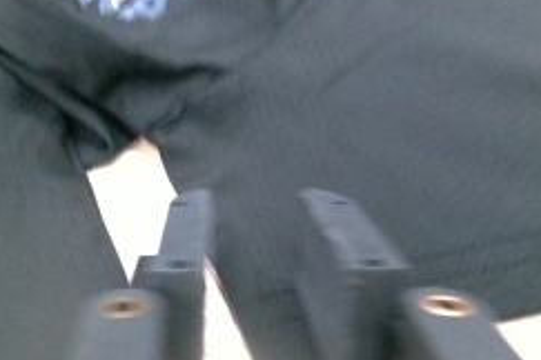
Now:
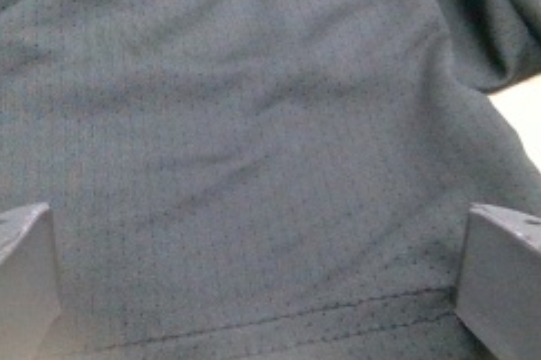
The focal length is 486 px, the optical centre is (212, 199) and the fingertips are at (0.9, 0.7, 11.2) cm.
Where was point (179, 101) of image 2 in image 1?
out of view
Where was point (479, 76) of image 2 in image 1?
[90, 152]
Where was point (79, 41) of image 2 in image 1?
out of view
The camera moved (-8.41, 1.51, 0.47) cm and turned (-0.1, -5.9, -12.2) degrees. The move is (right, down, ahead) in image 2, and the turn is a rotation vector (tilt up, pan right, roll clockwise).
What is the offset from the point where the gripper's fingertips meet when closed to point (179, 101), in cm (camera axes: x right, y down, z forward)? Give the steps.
Match in image 1: out of view, so can't triangulate
Depth by eye ≈ 12.2 cm
Right of the camera = (x − centre x) × depth / focal length = (179 − 212) × 12.2 / 486 = -0.8 cm
Down from the camera = (y − centre y) × depth / focal length = (101 − 199) × 12.2 / 486 = -2.5 cm
Offset = (right, down, depth) − fingertips = (-0.8, -2.5, 12.2) − (0.9, 0.7, 11.2) = (-1.7, -3.2, 1.0) cm
Between the fingers? no
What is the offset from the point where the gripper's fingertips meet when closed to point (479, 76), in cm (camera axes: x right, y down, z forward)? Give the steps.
Match in image 1: (90, 152)
Lens distortion: small
With the camera's turn undone = (90, 152) rotated by (0.1, 5.9, 12.2) degrees = (154, 133)
Shift in x = 154 − 479 = -325 px
Pixels from centre = 154 − 212 = -58 px
Depth = (focal length × move right − pixels from centre × move ahead) / shift = (486 × (-8.41) − (-58) × 0.47) / (-325) = (-4087.26 − (-27.26)) / (-325) = -4060 / (-325) = 12.5 cm
Right of the camera = (x − centre x) × depth / focal length = (479 − 212) × 12.5 / 486 = 6.9 cm
Down from the camera = (y − centre y) × depth / focal length = (76 − 199) × 12.5 / 486 = -3.2 cm
Offset = (right, down, depth) − fingertips = (6.9, -3.2, 12.5) − (0.9, 0.7, 11.2) = (6.0, -3.9, 1.3) cm
Between the fingers? no
